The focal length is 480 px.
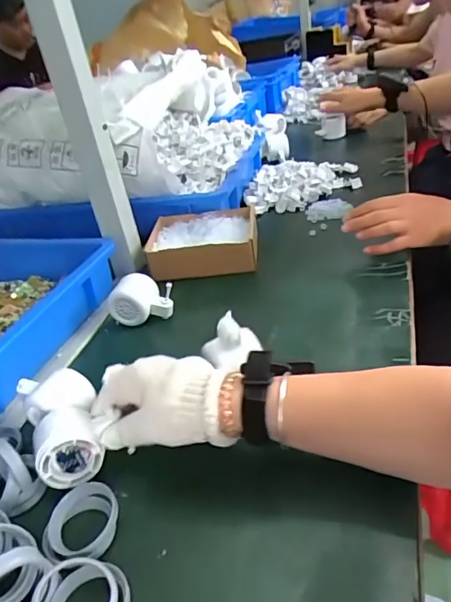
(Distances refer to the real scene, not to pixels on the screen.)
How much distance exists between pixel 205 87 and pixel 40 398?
87.9 centimetres

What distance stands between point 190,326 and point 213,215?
0.234 m

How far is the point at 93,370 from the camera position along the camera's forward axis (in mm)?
661

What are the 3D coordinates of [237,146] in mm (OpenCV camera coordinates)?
(24, -318, 993)

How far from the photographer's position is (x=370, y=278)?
66.6cm

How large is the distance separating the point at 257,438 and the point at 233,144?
70.8 cm

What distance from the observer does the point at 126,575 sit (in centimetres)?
37.1

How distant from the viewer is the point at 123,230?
765 millimetres

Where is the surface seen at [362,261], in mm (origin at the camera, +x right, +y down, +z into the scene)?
(199, -58, 701)

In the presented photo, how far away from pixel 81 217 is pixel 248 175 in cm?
39.1

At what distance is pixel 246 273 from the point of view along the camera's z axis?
0.740m

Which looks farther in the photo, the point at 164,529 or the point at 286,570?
the point at 164,529

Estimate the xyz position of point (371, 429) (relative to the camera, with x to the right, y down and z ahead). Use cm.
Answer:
(11.0, 9.7, 36.4)

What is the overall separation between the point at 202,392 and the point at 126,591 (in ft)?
0.514

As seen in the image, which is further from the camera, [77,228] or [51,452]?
[77,228]

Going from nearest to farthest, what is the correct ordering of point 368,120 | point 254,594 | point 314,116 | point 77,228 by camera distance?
point 254,594 < point 77,228 < point 368,120 < point 314,116

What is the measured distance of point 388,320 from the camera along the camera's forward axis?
574mm

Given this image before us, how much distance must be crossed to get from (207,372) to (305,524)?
5.67 inches

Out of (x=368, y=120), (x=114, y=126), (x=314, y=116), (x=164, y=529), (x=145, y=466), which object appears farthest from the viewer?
(x=314, y=116)

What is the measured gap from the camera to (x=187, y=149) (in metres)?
0.947

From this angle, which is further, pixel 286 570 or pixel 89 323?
pixel 89 323

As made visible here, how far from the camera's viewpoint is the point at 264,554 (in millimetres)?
366

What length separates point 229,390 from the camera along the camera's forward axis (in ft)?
1.313
